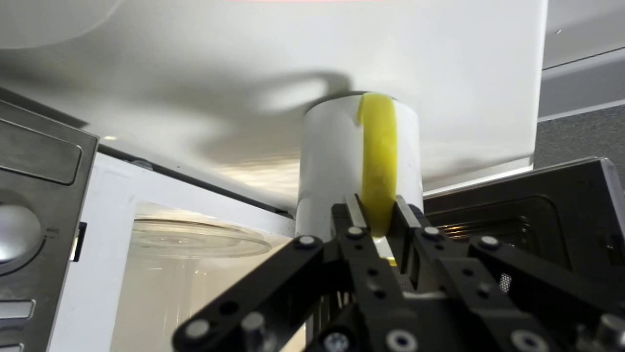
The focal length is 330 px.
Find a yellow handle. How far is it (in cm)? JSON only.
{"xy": [376, 108], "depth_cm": 16.5}
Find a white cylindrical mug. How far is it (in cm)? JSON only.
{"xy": [333, 144], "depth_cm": 18.4}
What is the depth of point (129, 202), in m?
0.275
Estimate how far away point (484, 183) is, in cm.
32.8
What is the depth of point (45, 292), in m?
0.193
